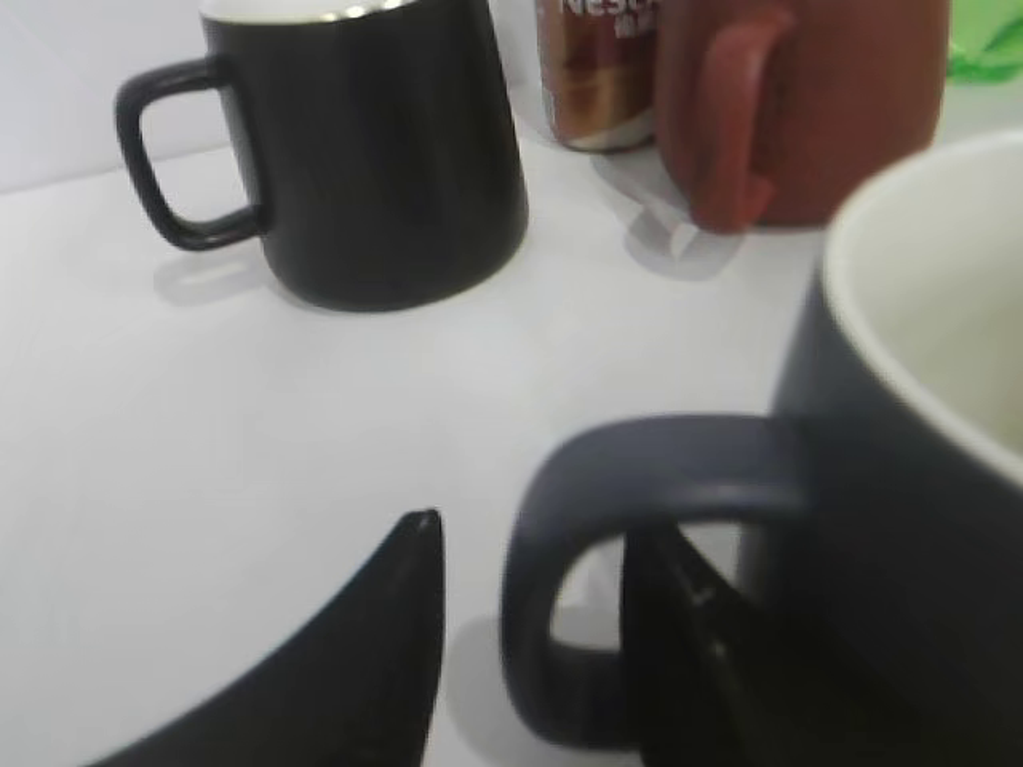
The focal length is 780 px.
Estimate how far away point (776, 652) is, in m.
0.079
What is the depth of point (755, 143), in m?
0.230
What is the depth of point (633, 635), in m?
0.105
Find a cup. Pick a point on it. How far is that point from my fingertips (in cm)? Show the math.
Where the fingertips would meet: pixel (529, 588), depth ≈ 12.0 cm
Cup: pixel (371, 127), depth ≈ 20.9 cm
Ahead = object depth − fingertip depth = 20.9 − 12.0 = 8.9 cm
Right of the fingertips ≈ -4.0 cm
Down from the fingertips ≈ -9.6 cm
Total distance = √(ahead² + right² + down²) = √(8.9² + (-4.0)² + (-9.6)²) = 13.7 cm
